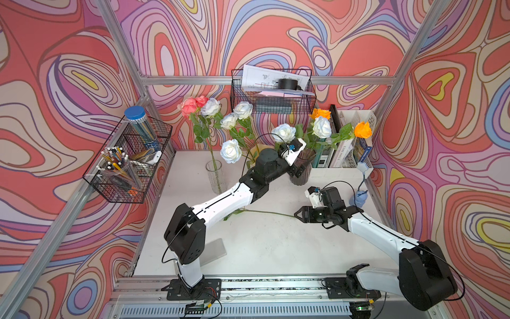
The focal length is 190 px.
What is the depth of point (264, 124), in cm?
113.2
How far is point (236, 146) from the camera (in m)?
0.69
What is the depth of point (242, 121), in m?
0.80
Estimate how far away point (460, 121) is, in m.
0.63
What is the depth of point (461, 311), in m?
0.65
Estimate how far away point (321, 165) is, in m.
1.05
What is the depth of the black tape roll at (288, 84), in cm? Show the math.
Edge pixels: (278, 83), (298, 84)
Real size ≈ 8.8 cm
Size in the image = √((298 - 278)² + (84 - 83)²) = 20 px
Distance from the camera = focal length · real size / size in the image = 190 · 8.8 / 20 = 83.6 cm
